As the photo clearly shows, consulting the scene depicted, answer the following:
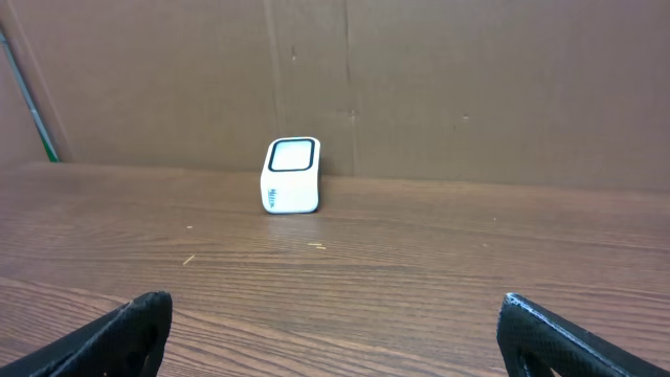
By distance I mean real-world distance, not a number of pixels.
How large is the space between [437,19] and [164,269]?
0.530 m

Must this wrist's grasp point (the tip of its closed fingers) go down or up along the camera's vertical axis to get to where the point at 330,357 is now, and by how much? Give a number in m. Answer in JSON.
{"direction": "down", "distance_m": 0.116}

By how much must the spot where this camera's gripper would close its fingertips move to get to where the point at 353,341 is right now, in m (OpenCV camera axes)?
(0.020, 0.108, 0.217)

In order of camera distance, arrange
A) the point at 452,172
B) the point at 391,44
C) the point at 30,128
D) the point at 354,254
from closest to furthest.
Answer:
the point at 354,254, the point at 391,44, the point at 452,172, the point at 30,128

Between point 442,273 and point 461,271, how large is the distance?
0.071 ft

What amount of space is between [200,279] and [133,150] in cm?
56.4

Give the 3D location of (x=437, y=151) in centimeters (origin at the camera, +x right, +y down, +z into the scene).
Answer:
(18.6, -6.3, 60.1)

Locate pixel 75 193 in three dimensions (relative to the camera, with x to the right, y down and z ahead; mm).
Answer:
(-522, 13, 686)

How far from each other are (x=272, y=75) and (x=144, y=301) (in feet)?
1.973

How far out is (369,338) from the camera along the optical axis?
0.314 metres

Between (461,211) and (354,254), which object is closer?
(354,254)

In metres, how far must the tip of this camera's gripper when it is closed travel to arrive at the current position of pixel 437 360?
0.242

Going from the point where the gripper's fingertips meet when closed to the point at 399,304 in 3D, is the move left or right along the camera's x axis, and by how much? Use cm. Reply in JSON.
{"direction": "right", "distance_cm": 7.0}

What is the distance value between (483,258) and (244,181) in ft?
1.507

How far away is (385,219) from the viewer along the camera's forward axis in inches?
20.00

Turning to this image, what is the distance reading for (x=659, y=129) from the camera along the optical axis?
493 mm

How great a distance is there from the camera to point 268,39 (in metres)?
0.609

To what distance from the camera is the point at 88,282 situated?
41.8 centimetres

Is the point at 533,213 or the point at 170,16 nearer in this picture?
the point at 533,213

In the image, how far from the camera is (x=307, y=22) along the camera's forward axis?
0.578 metres

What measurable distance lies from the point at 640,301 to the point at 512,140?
0.294 meters

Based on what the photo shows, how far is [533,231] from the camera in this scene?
0.450 meters

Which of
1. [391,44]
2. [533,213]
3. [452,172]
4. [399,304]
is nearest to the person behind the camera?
[399,304]

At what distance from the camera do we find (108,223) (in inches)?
21.91

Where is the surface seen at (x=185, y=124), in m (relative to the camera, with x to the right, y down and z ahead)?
(-0.320, -0.138, 0.742)

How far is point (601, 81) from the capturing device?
490 mm
